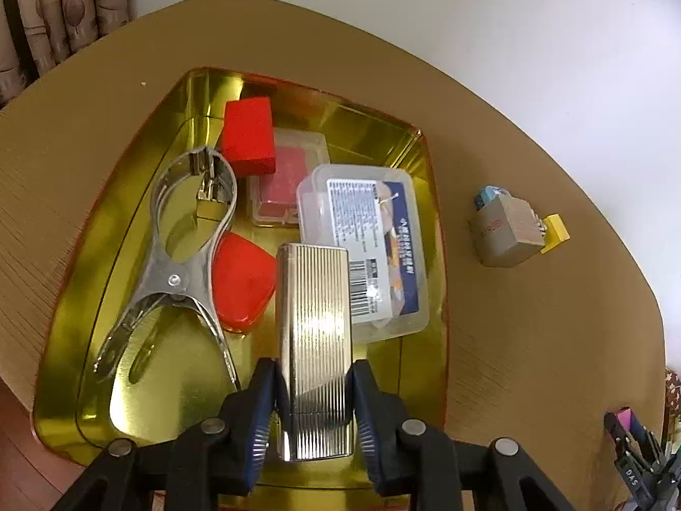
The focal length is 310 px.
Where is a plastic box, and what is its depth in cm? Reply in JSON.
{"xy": [366, 242], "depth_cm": 15.6}
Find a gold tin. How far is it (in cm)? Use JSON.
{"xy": [79, 288], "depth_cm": 12.5}
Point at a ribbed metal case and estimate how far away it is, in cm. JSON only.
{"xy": [314, 339], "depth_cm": 11.0}
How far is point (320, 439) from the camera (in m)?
0.103
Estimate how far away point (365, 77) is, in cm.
31.4
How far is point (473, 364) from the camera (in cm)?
20.9
